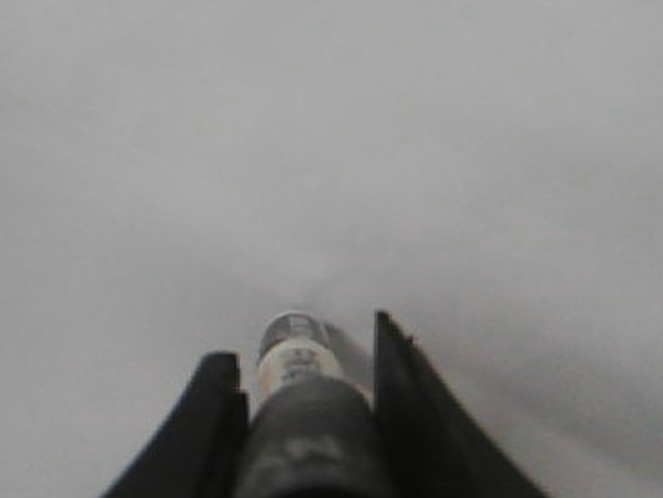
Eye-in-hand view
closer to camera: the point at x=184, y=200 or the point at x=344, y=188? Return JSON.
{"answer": "point at x=344, y=188"}
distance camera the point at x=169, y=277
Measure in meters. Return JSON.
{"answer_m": 0.234}
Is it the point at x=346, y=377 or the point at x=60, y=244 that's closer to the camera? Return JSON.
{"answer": "point at x=346, y=377"}
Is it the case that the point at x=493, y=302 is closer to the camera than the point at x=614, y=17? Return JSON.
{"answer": false}
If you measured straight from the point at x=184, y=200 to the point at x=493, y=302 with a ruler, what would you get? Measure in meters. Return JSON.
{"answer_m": 0.083}
